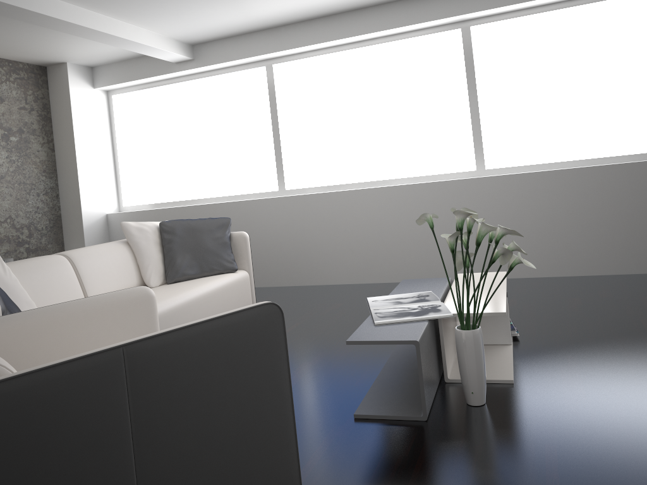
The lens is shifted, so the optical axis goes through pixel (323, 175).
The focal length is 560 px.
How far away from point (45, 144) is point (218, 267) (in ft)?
9.74

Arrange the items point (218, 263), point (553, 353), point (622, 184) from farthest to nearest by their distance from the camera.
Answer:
point (622, 184) > point (218, 263) > point (553, 353)

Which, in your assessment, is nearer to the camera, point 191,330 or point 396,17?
point 191,330

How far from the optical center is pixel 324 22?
5189mm

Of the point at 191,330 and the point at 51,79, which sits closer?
the point at 191,330

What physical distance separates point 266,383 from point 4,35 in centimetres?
451

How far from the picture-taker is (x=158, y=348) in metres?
1.27

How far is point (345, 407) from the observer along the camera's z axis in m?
2.37

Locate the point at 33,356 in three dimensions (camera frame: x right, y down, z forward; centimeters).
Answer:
(-90, 56, 172)

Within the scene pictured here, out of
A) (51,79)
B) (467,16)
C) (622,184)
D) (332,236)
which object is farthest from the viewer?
(51,79)

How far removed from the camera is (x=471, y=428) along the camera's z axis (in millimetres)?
2065

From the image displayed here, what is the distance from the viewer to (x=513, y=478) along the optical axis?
171cm

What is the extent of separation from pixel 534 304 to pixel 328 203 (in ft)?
6.90

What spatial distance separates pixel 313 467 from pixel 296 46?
4.06m

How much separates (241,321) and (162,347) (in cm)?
22

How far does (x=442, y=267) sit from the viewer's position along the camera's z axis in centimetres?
486

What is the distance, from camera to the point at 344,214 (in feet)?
17.0

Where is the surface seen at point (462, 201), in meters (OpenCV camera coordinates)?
(1.20, 0.22, 4.79)

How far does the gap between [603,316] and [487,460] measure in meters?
1.85

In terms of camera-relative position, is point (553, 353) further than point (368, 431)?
Yes

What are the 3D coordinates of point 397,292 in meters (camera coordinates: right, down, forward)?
(0.41, 0.65, 3.08)

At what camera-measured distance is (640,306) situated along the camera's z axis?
3428mm

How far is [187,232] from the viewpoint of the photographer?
4.10 meters
